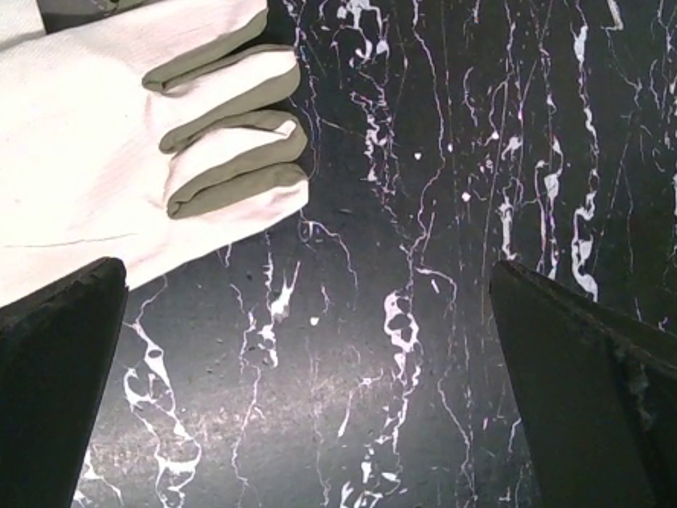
Question: For the gloves at [32, 130], what's the left/right correction for the gripper? Use inches. Roughly is fine.
Answer: 5 inches to the left.

Question: Please estimate how far the gloves at [32, 130] lies ahead of the gripper tips along its pointing axis. Use inches. Roughly is fine.
Answer: 5 inches.

